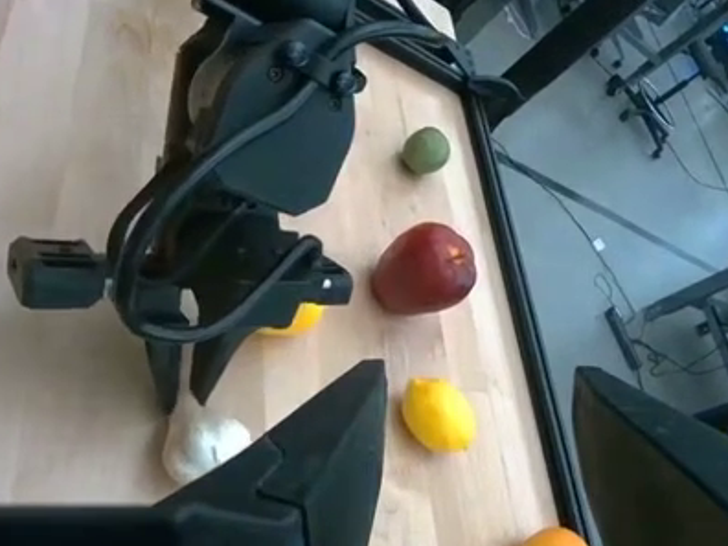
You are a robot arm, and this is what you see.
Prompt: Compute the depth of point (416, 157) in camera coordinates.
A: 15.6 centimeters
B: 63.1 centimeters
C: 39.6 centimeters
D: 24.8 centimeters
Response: B: 63.1 centimeters

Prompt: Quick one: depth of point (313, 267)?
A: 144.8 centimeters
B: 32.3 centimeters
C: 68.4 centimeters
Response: B: 32.3 centimeters

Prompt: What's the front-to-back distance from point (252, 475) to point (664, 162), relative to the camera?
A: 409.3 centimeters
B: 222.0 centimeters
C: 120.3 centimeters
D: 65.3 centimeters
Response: A: 409.3 centimeters

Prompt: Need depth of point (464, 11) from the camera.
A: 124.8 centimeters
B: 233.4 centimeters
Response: B: 233.4 centimeters

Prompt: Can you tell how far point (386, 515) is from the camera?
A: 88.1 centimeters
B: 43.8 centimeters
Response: B: 43.8 centimeters

